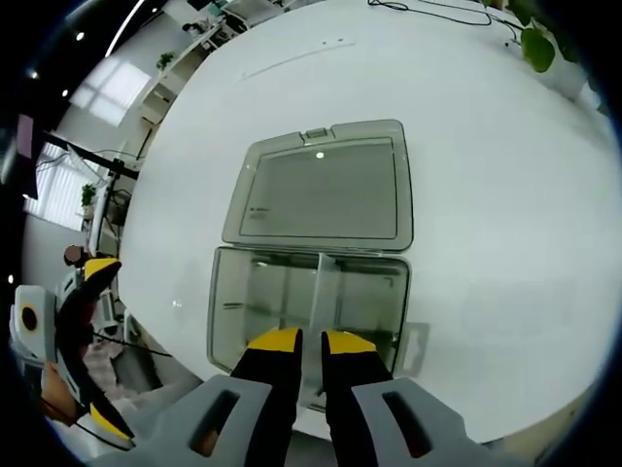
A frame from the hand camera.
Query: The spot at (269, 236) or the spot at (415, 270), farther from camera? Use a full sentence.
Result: Comparing the spot at (269, 236) with the spot at (415, 270), the object at greater depth is the spot at (269, 236).
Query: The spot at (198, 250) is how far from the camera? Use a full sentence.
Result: The spot at (198, 250) appears at a camera distance of 10.0 inches.
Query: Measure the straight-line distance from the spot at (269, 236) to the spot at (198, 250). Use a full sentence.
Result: From the spot at (269, 236) to the spot at (198, 250) it is 5.8 inches.
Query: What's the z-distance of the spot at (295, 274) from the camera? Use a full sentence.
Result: From the viewpoint of this photo, the spot at (295, 274) is 7.3 inches away.
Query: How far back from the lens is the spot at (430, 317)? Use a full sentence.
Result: From the lens, the spot at (430, 317) is about 5.2 inches away.
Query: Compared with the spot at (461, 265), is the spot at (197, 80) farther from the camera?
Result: Yep
